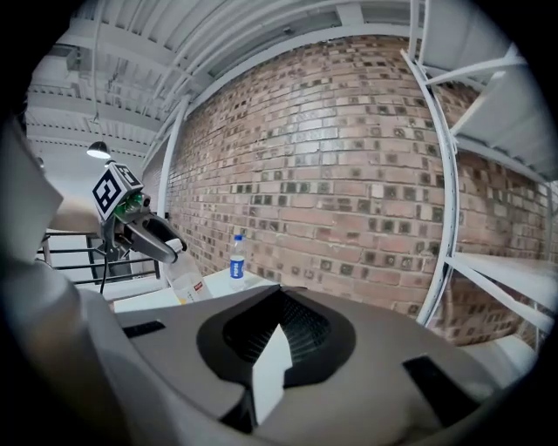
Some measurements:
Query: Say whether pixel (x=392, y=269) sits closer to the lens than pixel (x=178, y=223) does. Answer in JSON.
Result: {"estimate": true}
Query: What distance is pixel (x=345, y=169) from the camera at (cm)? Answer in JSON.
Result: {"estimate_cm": 46.1}
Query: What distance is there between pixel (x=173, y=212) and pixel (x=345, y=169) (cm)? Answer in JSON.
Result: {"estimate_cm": 179.9}
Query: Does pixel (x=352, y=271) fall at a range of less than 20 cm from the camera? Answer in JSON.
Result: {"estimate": false}
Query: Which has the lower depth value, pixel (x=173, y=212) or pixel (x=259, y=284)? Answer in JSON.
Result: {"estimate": "pixel (x=259, y=284)"}
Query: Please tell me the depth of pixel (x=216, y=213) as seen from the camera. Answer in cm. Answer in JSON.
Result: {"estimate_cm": 85.3}
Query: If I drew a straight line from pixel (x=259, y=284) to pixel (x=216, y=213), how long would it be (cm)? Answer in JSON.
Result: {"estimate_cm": 55.3}
